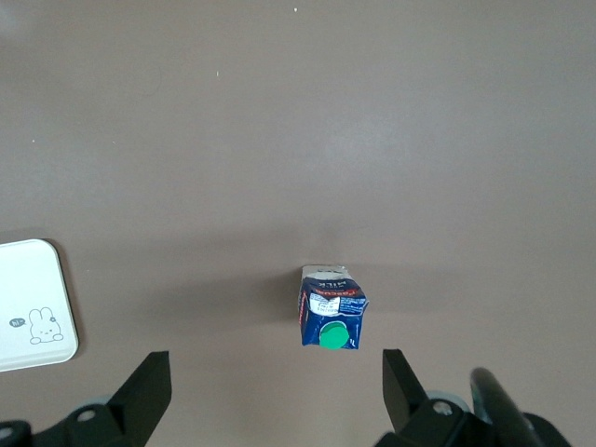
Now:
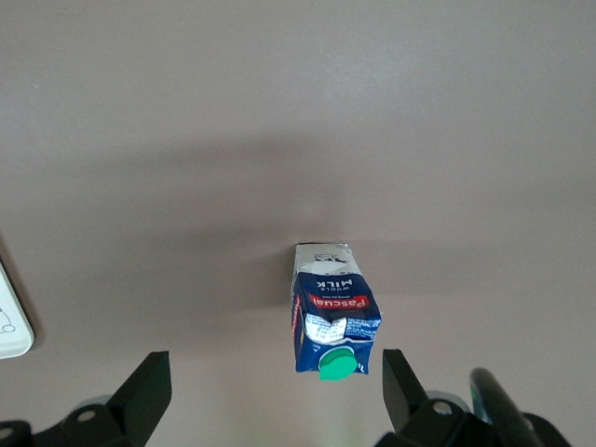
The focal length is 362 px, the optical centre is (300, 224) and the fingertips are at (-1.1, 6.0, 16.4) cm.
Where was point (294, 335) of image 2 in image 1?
[301, 322]
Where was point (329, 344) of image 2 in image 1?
[327, 315]
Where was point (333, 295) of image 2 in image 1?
[331, 289]
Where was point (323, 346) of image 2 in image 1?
[323, 318]
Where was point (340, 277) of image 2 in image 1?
[337, 281]
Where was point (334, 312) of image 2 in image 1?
[331, 296]
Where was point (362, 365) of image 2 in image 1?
[353, 340]
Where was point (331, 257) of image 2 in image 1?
[331, 270]
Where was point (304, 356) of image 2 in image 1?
[308, 329]
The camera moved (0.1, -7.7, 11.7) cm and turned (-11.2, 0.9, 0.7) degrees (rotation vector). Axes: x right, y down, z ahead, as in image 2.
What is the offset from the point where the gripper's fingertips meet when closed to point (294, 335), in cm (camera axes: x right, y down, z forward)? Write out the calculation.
In image 1: (301, 322)
Lens distortion: small
Corrected for the turn = (301, 322) rotated by (11.2, -0.9, -0.7) degrees = (296, 249)
Shift in y = 249 − 335 = -86 px
Pixels from centre = 249 − 224 = 25 px
Depth = (focal length × move down − pixels from centre × move ahead) ÷ shift = (362 × (-7.7) − 25 × 11.7) ÷ (-86) = (-2787.4 − 292.5) ÷ (-86) = -3079.9 ÷ (-86) = 35.8 cm
Right of the camera = (x − centre x) × depth ÷ focal length = (294 − 300) × 35.8 ÷ 362 = -0.6 cm
Down from the camera = (y − centre y) × depth ÷ focal length = (335 − 224) × 35.8 ÷ 362 = 11.0 cm
From the fingertips = (right, down, depth) − fingertips = (-0.6, 11.0, 35.8) − (-1.1, 6.0, 16.4) = (0.5, 5.0, 19.4) cm
If I closed now, would that point be between the fingertips? no
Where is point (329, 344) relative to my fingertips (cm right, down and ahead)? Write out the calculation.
In image 1: (327, 315)
Lens distortion: small
Corrected for the turn = (327, 315) rotated by (11.2, -0.9, -0.7) degrees = (321, 242)
Shift in y = 242 − 344 = -102 px
Pixels from centre = 242 − 224 = 18 px
Depth = (focal length × move down − pixels from centre × move ahead) ÷ shift = (362 × (-7.7) − 18 × 11.7) ÷ (-102) = (-2787.4 − 210.6) ÷ (-102) = -2998 ÷ (-102) = 29.4 cm
Right of the camera = (x − centre x) × depth ÷ focal length = (329 − 300) × 29.4 ÷ 362 = 2.4 cm
Down from the camera = (y − centre y) × depth ÷ focal length = (344 − 224) × 29.4 ÷ 362 = 9.7 cm
From the fingertips = (right, down, depth) − fingertips = (2.4, 9.7, 29.4) − (-1.1, 6.0, 16.4) = (3.5, 3.7, 13.0) cm
If I closed now, would that point be between the fingertips? no
